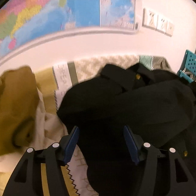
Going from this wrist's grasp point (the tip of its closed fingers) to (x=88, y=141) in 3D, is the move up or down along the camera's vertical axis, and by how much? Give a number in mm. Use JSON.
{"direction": "down", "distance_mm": 25}

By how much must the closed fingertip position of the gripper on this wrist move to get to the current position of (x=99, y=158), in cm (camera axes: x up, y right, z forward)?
(-4.6, -0.3, -1.2)

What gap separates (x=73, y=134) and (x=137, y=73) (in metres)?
0.252

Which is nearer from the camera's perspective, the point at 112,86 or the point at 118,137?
the point at 118,137

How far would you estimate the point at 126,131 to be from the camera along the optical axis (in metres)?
0.103

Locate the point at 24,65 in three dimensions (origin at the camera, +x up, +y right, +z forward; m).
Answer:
(0.108, -0.231, 0.213)

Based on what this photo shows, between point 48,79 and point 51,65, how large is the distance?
47 millimetres

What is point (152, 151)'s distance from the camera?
0.192 ft

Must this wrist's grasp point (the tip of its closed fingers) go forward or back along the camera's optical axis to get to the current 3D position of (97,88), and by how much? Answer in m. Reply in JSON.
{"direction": "forward", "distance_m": 0.095}

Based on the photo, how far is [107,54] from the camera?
0.309m

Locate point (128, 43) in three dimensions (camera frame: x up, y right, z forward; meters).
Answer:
(0.213, 0.115, 0.305)

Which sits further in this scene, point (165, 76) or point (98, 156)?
point (165, 76)

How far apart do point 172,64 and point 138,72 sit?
1.704ft

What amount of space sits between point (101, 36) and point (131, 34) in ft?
0.413

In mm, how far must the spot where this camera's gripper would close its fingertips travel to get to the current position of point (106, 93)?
100

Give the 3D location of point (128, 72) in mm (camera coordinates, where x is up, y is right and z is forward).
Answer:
(77, 90, 262)

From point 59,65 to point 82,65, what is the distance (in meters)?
0.077

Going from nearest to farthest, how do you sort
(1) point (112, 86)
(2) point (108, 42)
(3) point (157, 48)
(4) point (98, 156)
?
(4) point (98, 156)
(1) point (112, 86)
(2) point (108, 42)
(3) point (157, 48)

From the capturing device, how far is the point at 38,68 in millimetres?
245

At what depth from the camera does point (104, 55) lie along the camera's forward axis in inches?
12.09

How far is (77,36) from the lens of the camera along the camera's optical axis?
0.760ft

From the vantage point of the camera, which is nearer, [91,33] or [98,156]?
[98,156]

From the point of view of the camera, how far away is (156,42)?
1.109 feet

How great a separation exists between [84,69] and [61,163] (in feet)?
0.898

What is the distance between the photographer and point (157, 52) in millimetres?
380

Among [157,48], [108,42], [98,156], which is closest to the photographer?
[98,156]

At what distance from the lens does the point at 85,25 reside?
8.49 inches
